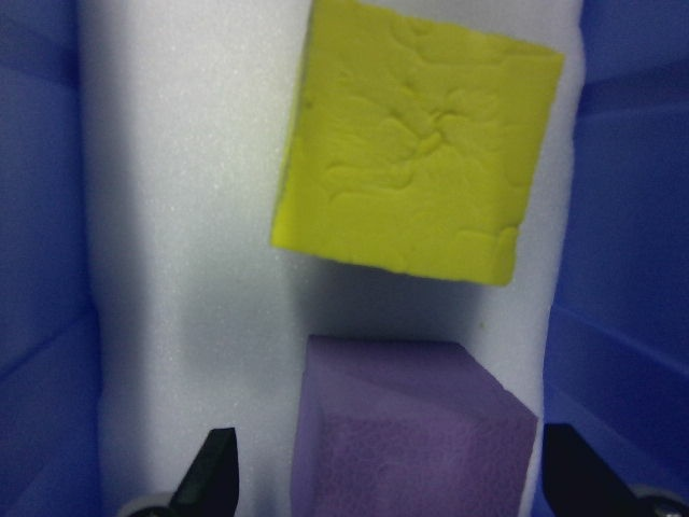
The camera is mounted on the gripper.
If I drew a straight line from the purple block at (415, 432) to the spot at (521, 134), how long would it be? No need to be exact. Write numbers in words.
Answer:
Eight centimetres
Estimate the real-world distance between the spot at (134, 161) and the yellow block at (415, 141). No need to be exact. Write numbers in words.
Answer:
Ten centimetres
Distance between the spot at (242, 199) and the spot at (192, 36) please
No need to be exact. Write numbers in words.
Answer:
Six centimetres
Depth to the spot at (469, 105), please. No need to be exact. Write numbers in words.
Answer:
Twelve centimetres
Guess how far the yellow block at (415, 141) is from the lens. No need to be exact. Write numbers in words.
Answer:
Twelve centimetres
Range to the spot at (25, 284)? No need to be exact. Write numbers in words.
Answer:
Thirteen centimetres
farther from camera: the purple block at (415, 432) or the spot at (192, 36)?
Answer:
The spot at (192, 36)
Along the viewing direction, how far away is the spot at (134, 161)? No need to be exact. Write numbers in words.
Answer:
Seventeen centimetres
